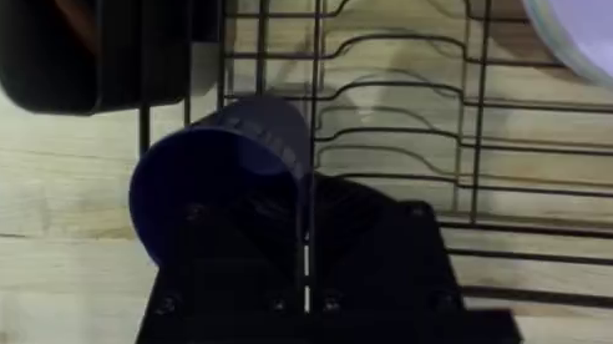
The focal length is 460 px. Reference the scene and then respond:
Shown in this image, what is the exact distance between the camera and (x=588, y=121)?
0.307 meters

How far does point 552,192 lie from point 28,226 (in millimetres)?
385

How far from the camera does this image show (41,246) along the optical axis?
0.352 meters

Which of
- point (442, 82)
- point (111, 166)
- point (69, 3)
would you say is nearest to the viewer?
point (69, 3)

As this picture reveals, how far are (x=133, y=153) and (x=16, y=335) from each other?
0.180m

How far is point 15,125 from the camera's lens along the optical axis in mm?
338

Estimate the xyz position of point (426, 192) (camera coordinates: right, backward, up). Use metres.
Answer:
(0.085, -0.324, -0.014)

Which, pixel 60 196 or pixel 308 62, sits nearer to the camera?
pixel 308 62

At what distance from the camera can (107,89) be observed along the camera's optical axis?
7.97 inches

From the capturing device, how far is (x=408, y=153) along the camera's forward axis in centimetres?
32.1

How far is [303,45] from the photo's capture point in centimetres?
31.2

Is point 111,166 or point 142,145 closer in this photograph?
point 142,145

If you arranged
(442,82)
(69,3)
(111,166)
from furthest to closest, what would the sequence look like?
1. (111,166)
2. (442,82)
3. (69,3)

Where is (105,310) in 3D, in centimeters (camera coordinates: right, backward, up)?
(-15.6, -35.8, -10.7)

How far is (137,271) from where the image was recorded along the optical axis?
0.350 m

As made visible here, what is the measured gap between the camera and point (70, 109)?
0.211 m

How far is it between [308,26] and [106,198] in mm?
197

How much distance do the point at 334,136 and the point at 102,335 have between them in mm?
239

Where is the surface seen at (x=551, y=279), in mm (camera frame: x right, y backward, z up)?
(172, -329, -76)

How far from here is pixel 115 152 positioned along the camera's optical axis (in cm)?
33.6

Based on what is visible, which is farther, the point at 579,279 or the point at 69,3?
the point at 579,279

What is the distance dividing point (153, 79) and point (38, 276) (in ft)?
0.713

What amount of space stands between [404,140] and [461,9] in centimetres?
9.6
